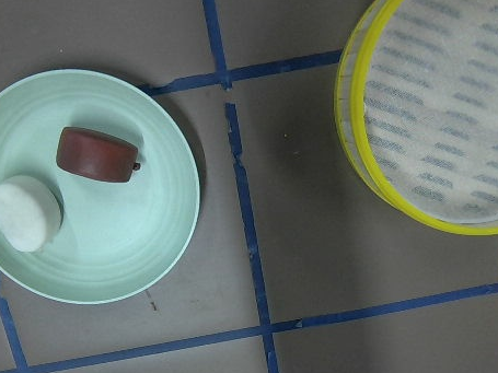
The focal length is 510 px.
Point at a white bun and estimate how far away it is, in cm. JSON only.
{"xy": [24, 213], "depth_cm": 41.4}
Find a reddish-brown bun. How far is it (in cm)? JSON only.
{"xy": [100, 153], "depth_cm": 40.1}
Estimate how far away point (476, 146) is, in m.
0.428
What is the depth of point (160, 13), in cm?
41.7
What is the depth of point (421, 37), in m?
0.402
